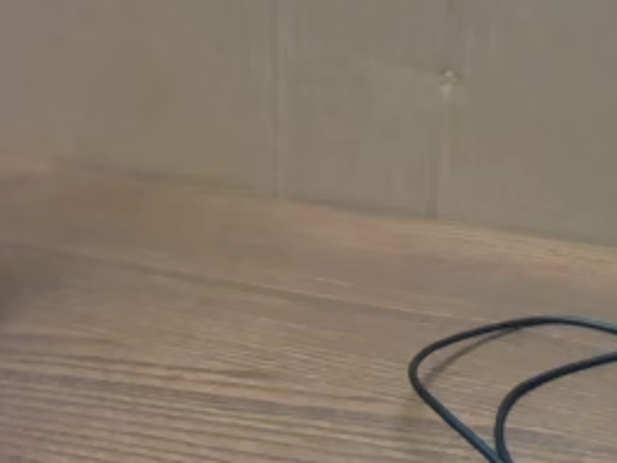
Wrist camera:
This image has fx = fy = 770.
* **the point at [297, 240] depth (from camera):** 61.3 centimetres
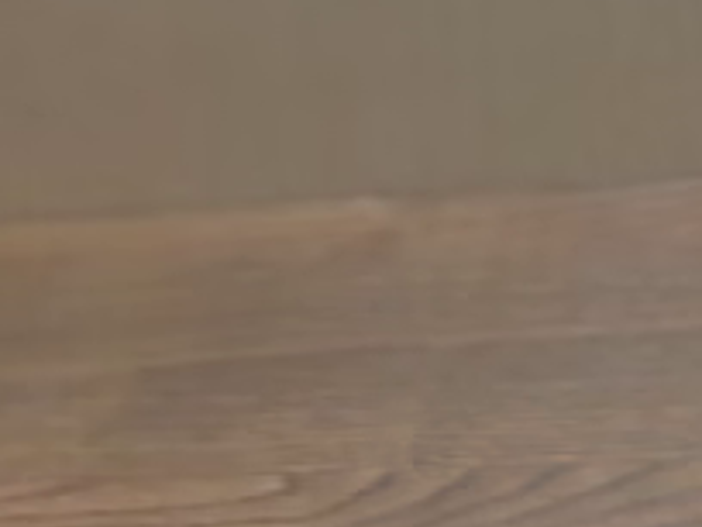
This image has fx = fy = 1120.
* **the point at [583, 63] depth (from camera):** 58.9 centimetres
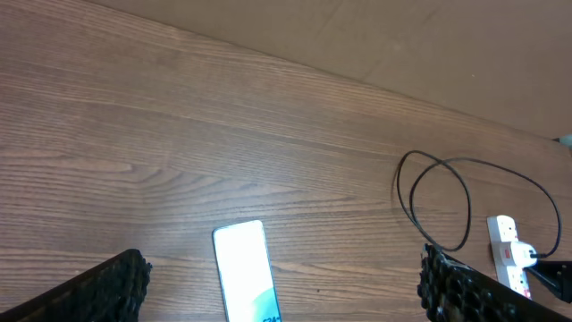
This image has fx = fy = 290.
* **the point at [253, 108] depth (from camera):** 51.2 centimetres
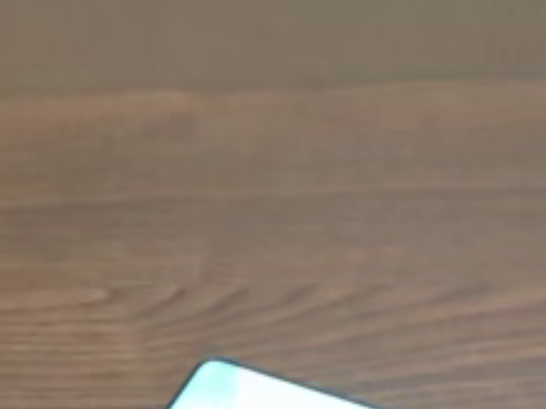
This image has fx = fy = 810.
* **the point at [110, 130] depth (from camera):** 55.7 centimetres
